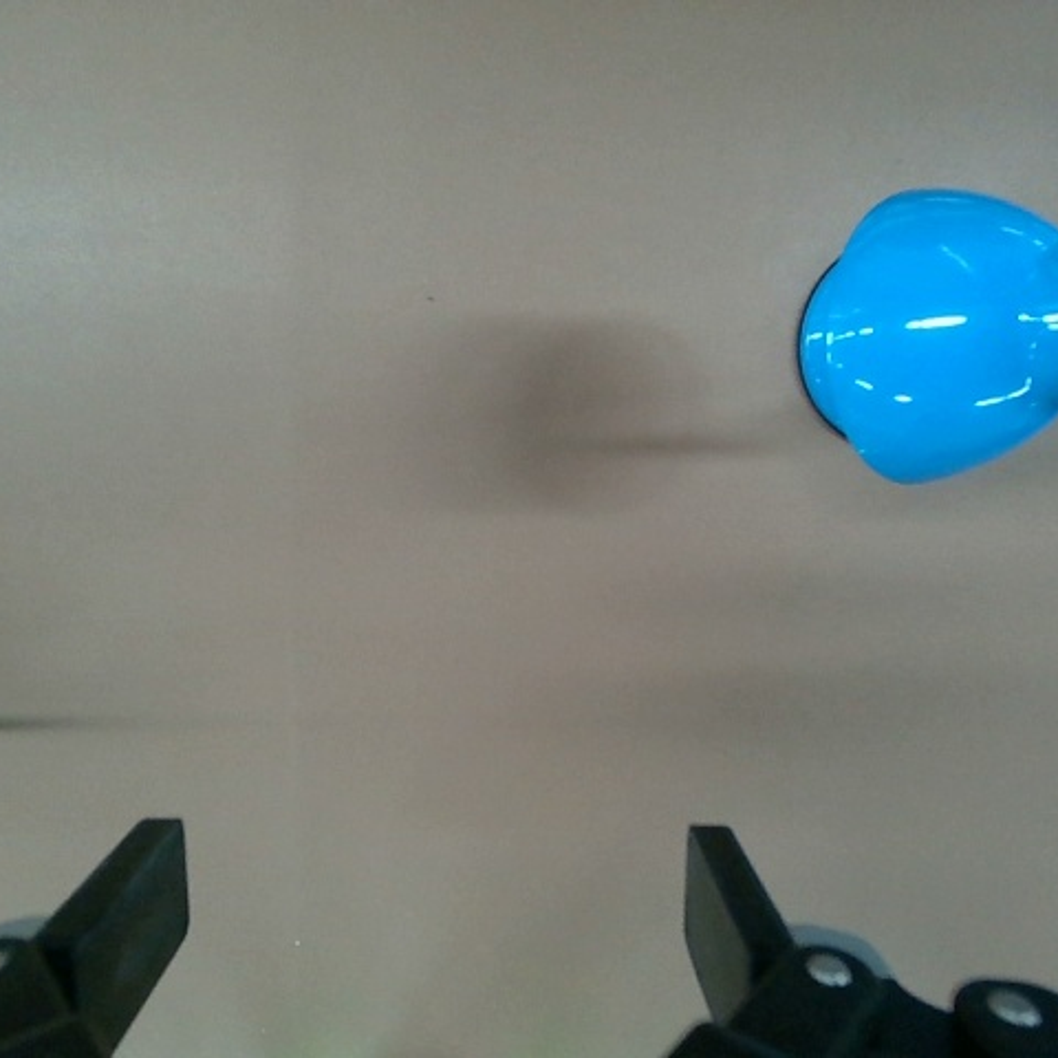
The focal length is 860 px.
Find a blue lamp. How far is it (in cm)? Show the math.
Position in the image: (957, 331)
Opposite edges: (998, 199), (998, 455)
Span in the image = 455 - 199 = 256 px
Actual span ≈ 9.3 cm
Distance from the camera = focal length · actual span / span in the image = 860 · 9.3 / 256 = 31.2 cm
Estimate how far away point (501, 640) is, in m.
0.583
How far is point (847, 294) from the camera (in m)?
0.328
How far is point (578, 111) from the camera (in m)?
0.524
